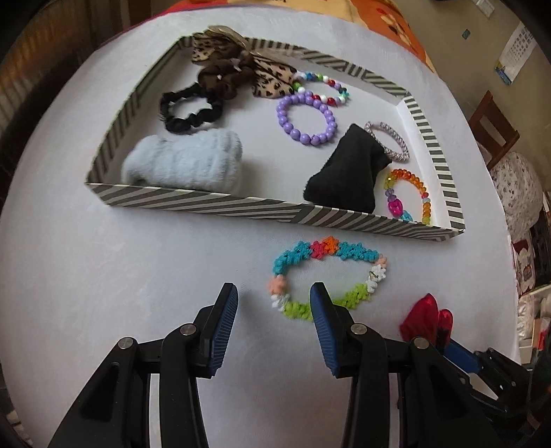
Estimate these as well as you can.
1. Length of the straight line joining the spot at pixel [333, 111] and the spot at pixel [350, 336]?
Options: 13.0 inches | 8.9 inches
8.9 inches
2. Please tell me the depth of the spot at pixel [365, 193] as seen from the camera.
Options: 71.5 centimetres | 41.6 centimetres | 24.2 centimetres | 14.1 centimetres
14.1 centimetres
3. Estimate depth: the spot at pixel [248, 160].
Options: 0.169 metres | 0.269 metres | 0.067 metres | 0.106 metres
0.169 metres
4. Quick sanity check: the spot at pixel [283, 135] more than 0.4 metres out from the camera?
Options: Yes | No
No
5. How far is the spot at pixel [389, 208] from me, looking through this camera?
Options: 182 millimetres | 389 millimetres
182 millimetres
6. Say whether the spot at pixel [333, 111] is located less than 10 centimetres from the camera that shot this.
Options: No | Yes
No
